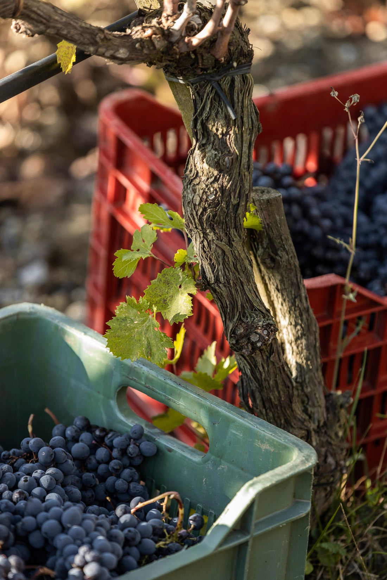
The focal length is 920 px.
**Question:** how far is the black plastic tie at (215, 80) from the yellowing leaf at (137, 333) in real life
**Answer:** I'd say 10.0 inches.

**Question:** how far is the point at (30, 392) from the grape stem at (166, 496) in real life
**Answer:** I'd say 10.7 inches.

**Question:** how far is the point at (127, 339) from the point at (318, 395) in real life
**Answer:** I'd say 9.3 inches.

**Question:** What's the camera depth reading for the black plastic tie at (215, 80)?
**Answer:** Depth: 33.3 inches.

**Question:** How far away does the point at (318, 395) sit from the point where this was shot?
**Answer:** Estimated at 39.6 inches.

